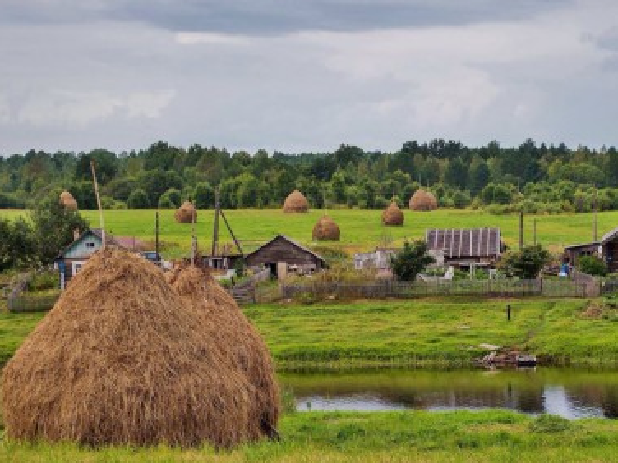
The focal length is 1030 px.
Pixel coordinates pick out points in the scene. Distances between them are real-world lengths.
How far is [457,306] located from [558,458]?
32.9m

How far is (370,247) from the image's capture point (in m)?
75.1

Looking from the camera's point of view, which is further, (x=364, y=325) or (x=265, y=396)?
(x=364, y=325)

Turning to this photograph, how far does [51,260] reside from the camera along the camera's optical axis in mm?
67046

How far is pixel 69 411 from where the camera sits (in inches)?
751

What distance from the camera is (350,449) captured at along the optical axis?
20.4 m

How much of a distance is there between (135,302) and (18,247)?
45.8 meters

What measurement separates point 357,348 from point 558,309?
37.0 feet

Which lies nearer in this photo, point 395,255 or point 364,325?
point 364,325

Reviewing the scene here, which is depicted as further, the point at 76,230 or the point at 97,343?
the point at 76,230

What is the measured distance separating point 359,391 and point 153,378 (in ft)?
53.1

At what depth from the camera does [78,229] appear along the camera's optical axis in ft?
230

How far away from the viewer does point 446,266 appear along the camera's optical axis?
60.3 m

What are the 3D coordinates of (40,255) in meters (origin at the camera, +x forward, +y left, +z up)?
(65.58, 16.62, -1.50)

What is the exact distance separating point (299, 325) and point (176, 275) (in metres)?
23.3

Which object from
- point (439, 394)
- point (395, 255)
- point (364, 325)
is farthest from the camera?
point (395, 255)

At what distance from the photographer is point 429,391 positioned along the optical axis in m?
33.9

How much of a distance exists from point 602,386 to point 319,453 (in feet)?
62.0

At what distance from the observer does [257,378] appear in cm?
2158

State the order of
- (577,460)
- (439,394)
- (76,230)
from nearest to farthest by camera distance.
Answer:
(577,460), (439,394), (76,230)

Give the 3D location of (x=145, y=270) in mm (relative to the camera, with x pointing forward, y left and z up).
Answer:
(20683, 3216, -768)

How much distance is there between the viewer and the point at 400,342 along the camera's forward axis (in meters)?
41.7

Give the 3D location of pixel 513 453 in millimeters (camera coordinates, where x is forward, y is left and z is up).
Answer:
(18226, -3670, -4004)
